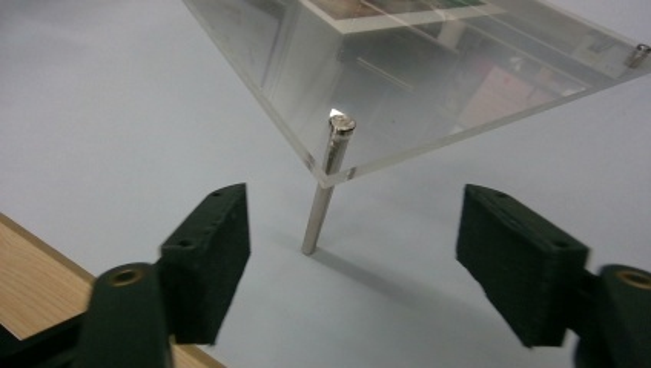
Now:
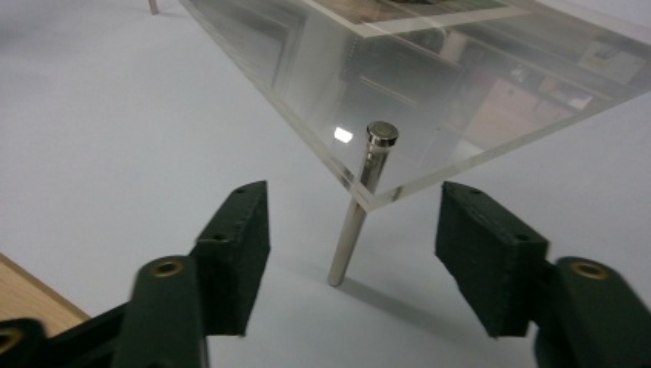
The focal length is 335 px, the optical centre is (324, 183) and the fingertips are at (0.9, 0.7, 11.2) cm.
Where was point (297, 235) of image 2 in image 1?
[275, 209]
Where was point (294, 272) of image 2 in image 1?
[268, 240]
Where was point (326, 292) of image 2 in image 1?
[299, 259]
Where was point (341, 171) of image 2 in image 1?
[306, 154]
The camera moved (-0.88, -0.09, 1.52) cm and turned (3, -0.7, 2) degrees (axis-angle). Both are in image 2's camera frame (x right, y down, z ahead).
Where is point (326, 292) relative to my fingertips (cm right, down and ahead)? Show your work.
Same point in image 1: (299, 259)
Lens distortion: small
With the camera's turn undone = (299, 259) rotated by (-3, 0.7, -2) degrees = (306, 278)
Shift in x = 306 − 326 = -20 px
Pixels from centre = 306 − 324 = -18 px
Depth = (focal length × move right − pixels from centre × move ahead) ÷ shift = (335 × (-0.88) − (-18) × 1.52) ÷ (-20) = (-294.8 − (-27.36)) ÷ (-20) = -267.44 ÷ (-20) = 13.4 cm
Right of the camera = (x − centre x) × depth ÷ focal length = (326 − 324) × 13.4 ÷ 335 = 0.1 cm
Down from the camera = (y − centre y) × depth ÷ focal length = (292 − 183) × 13.4 ÷ 335 = 4.4 cm
From the fingertips = (right, down, depth) − fingertips = (0.1, 4.4, 13.4) − (0.9, 0.7, 11.2) = (-0.8, 3.7, 2.2) cm
Between the fingers? no
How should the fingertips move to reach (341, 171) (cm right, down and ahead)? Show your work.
Same point in image 1: (306, 154)
Lens distortion: small
With the camera's turn undone = (306, 154) rotated by (-3, 0.7, -2) degrees = (309, 172)
Shift in x = 309 − 341 = -32 px
Pixels from centre = 309 − 324 = -15 px
Depth = (focal length × move right − pixels from centre × move ahead) ÷ shift = (335 × (-0.88) − (-15) × 1.52) ÷ (-32) = (-294.8 − (-22.8)) ÷ (-32) = -272 ÷ (-32) = 8.5 cm
Right of the camera = (x − centre x) × depth ÷ focal length = (341 − 324) × 8.5 ÷ 335 = 0.4 cm
Down from the camera = (y − centre y) × depth ÷ focal length = (171 − 183) × 8.5 ÷ 335 = -0.3 cm
From the fingertips = (right, down, depth) − fingertips = (0.4, -0.3, 8.5) − (0.9, 0.7, 11.2) = (-0.5, -1.0, -2.7) cm
Between the fingers? maybe
